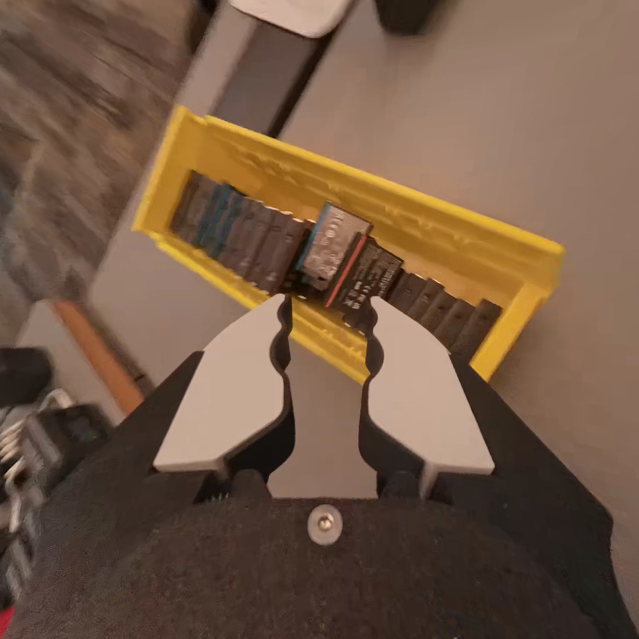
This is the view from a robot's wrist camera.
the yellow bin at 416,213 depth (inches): 6.8
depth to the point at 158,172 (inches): 9.7
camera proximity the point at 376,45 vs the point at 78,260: point at 376,45
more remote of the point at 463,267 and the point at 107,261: point at 107,261
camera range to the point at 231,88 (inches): 13.8
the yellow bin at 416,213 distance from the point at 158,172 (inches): 8.2
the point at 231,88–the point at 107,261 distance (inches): 11.5
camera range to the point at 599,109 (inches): 7.9
